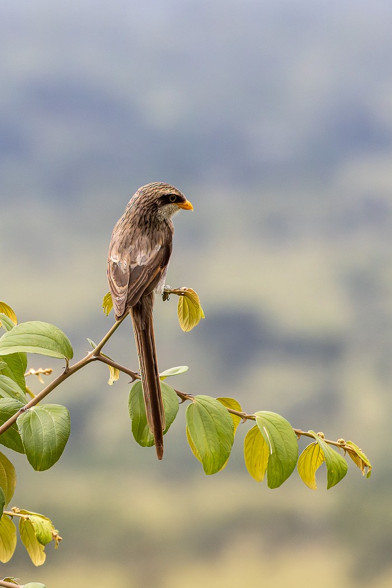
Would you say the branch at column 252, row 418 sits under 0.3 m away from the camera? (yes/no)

no

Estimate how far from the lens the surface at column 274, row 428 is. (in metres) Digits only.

0.67

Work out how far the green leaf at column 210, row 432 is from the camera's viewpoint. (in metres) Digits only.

0.66

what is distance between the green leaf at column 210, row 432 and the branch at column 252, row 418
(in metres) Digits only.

0.05

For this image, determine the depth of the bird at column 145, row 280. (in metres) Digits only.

0.70

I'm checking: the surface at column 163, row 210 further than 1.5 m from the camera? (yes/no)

no

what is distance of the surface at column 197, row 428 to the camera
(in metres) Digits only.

0.66

